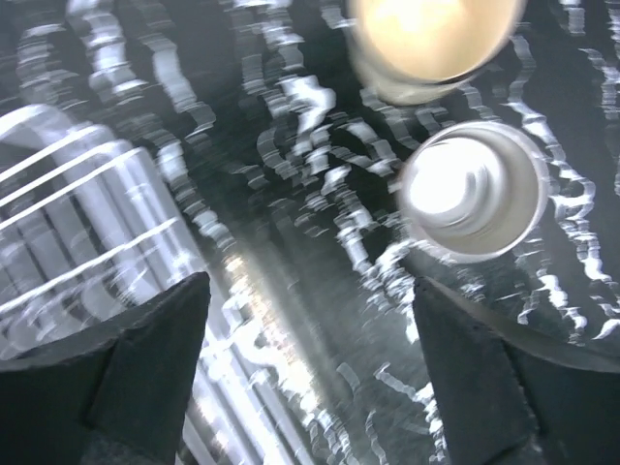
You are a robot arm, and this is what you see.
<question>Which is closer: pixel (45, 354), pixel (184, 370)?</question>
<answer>Pixel (45, 354)</answer>
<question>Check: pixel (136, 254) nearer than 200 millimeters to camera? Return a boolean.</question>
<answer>False</answer>
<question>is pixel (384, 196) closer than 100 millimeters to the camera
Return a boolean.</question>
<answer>False</answer>
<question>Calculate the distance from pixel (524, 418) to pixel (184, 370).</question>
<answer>96 millimeters</answer>
